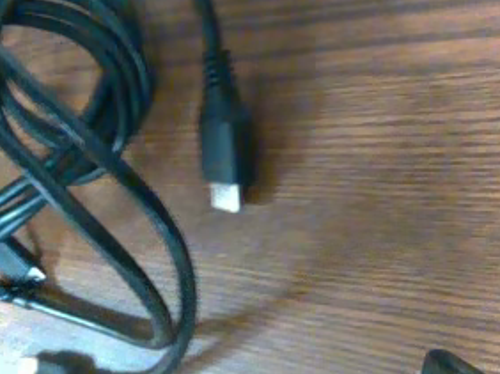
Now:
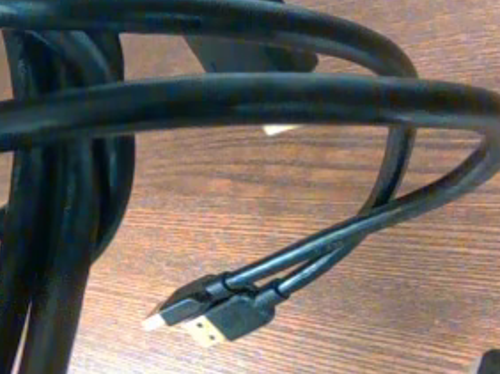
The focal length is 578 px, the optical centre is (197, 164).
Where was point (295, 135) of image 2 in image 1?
hidden
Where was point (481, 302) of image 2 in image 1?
[290, 210]
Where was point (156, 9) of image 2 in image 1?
moved
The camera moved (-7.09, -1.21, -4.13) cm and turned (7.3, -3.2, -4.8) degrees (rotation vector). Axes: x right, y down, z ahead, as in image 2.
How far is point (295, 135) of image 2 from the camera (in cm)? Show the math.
Match in image 1: hidden, so can't triangulate
Depth by eye ≈ 29.8 cm
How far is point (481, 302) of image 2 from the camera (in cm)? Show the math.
Match in image 1: (290, 210)
Lens distortion: small
With the camera's turn undone = (290, 210) rotated by (-7.3, 3.2, 4.8) degrees = (318, 295)
Parallax in x = 318 - 481 = -163 px
Pixels from centre = 318 - 197 = 121 px
Depth = (focal length · move right - pixels from centre · move ahead) / parallax = (578 · (-7.09) - 121 · (-4.13)) / (-163) = (-4098.02 - (-499.73)) / (-163) = -3598.29 / (-163) = 22.1 cm
